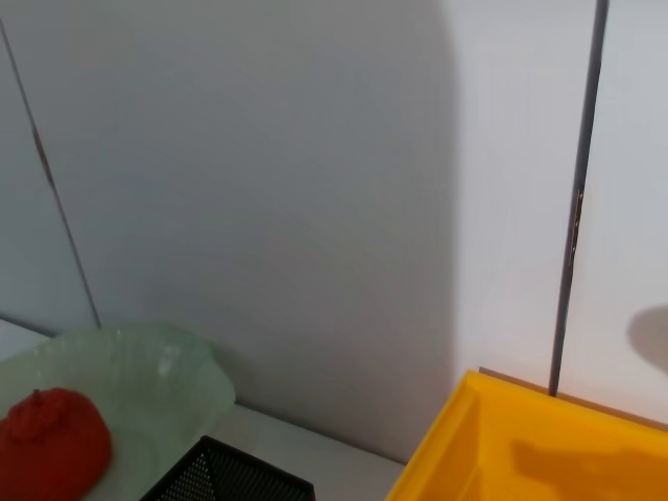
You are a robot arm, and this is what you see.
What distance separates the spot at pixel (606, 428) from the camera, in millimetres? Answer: 344 mm
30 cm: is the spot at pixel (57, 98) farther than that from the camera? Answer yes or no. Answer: yes
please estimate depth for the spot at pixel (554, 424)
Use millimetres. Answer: 360 mm
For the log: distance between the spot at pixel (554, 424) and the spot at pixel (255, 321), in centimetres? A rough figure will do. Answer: 23 cm
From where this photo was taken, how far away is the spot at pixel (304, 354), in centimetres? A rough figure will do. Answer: 47 cm
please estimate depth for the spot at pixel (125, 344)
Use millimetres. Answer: 516 mm
